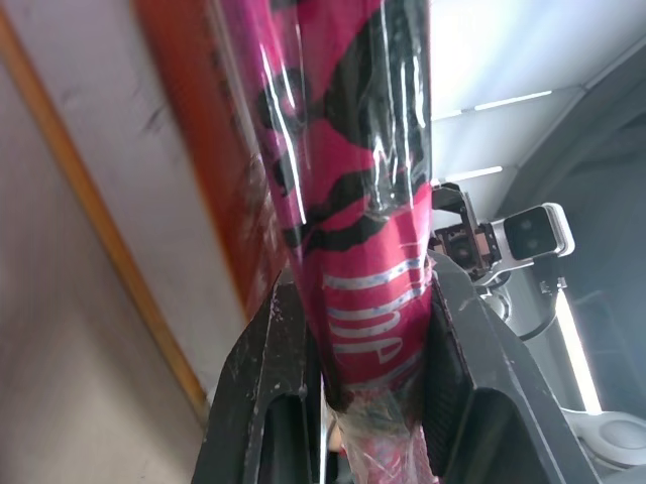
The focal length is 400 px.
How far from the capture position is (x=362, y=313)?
6.0cm

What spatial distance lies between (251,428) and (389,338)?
24mm

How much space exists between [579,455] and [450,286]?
0.100 feet

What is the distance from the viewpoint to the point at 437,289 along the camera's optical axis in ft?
0.23

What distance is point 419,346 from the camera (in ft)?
0.22

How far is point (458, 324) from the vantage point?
6.5cm

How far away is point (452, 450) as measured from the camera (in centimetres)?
6.2

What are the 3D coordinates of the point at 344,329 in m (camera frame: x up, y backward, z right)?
(-0.013, -0.062, 0.003)

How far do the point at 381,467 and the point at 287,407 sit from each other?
33 mm

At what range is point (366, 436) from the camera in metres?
0.07

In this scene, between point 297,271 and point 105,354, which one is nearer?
point 297,271

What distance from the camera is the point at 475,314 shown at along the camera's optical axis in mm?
67

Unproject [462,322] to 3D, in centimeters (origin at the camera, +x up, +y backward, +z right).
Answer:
(-1.3, -6.5, 2.3)

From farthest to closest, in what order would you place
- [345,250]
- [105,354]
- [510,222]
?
[510,222]
[105,354]
[345,250]

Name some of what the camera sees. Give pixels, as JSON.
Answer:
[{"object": "pink cover", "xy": [352, 150]}]

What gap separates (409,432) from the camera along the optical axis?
7.2cm

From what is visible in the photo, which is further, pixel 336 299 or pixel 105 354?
pixel 105 354
